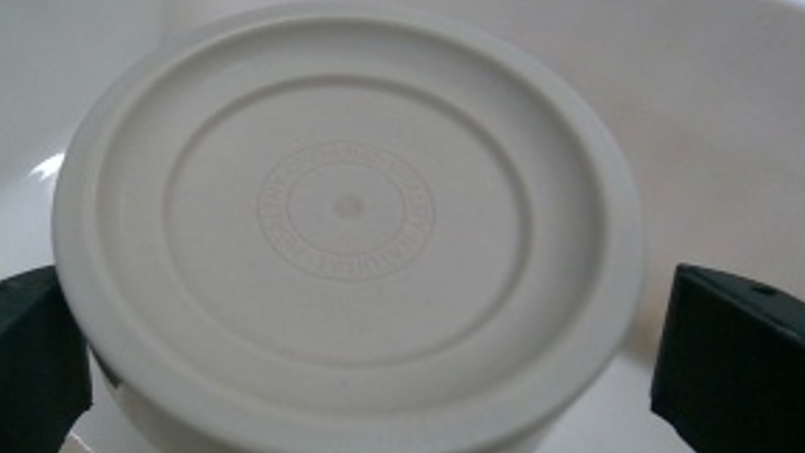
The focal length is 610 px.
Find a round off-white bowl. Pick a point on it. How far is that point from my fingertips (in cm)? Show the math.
Where the fingertips would meet: at (362, 286), depth ≈ 11.2 cm
Round off-white bowl: at (347, 213), depth ≈ 8.8 cm
Forward = object depth − fingertip depth = 8.8 − 11.2 = -2.4 cm
Right of the fingertips ≈ -0.4 cm
Down from the fingertips ≈ -1.2 cm
Straight-line distance = √(forward² + right² + down²) = √((-2.4)² + (-0.4)² + (-1.2)²) = 2.7 cm
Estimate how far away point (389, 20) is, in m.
0.105
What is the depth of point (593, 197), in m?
0.084
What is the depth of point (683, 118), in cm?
13.1
